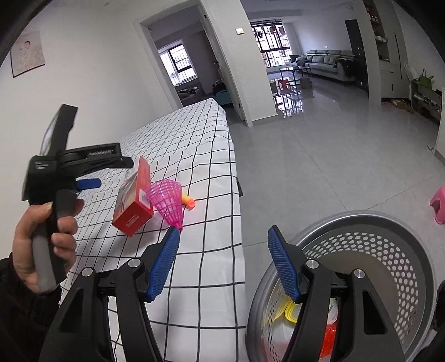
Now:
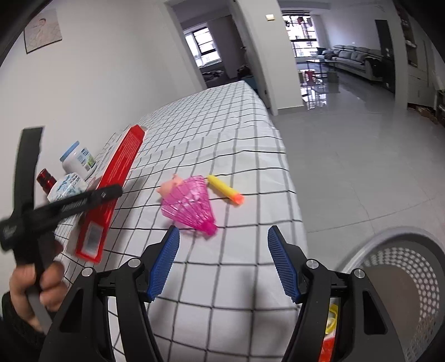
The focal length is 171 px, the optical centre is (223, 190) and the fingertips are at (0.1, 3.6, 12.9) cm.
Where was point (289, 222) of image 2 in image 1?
[230, 217]
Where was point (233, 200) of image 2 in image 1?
[188, 205]
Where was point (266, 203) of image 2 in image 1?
[214, 204]
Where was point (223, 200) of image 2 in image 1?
[181, 206]
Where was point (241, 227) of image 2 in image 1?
[192, 225]
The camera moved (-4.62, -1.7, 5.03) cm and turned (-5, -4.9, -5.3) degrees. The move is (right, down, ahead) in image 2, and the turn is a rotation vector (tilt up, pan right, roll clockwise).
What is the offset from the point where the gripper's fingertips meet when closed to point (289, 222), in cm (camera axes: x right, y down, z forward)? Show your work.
Match in image 1: (230, 217)
Lens distortion: too large to triangulate
Estimated depth: about 17.4 cm
Right of the camera: about 7.2 cm
Down from the camera: about 3.5 cm
From the fingertips = (right, down, depth) - fingertips = (7.2, 3.5, 17.4) - (0.1, 3.6, 12.9) = (7.1, -0.1, 4.5) cm
Would the fingertips close on that exact spot? no
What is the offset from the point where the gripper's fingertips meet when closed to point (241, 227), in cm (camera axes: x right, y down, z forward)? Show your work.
Match in image 1: (192, 225)
Lens distortion: small
Without the rotation = (192, 225) rotated by (5, 4.9, 5.3) degrees = (205, 207)
Parallax in x = 205 - 241 = -36 px
Pixels from centre = 205 - 223 = -18 px
Depth = (focal length * move right - pixels from centre * move ahead) / parallax = (171 * (-4.62) - (-18) * 5.03) / (-36) = (-790.02 - (-90.54)) / (-36) = -699.48 / (-36) = 19.4 cm
Right of the camera: about 2.1 cm
Down from the camera: about 4.4 cm
From the fingertips = (right, down, depth) - fingertips = (2.1, 4.4, 19.4) - (0.1, 3.6, 12.9) = (2.0, 0.8, 6.5) cm
Would the fingertips close on that exact spot? no
